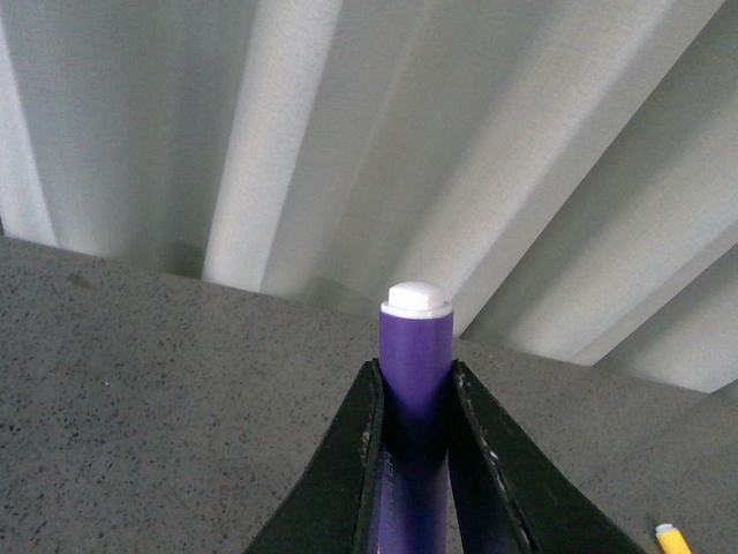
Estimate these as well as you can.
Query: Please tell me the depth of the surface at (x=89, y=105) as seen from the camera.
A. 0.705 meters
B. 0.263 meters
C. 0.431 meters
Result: B
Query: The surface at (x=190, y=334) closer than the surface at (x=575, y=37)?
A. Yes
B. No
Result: B
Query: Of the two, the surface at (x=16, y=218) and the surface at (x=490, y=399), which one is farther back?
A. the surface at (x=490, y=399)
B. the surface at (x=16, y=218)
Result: B
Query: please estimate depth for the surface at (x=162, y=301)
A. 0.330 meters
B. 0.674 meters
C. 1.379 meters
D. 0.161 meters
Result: A
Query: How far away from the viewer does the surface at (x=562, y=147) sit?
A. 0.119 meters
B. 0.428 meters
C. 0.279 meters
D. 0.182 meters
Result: C
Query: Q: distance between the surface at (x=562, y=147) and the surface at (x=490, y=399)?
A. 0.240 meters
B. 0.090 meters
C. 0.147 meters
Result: A
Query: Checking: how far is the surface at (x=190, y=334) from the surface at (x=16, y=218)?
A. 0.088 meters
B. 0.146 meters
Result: B
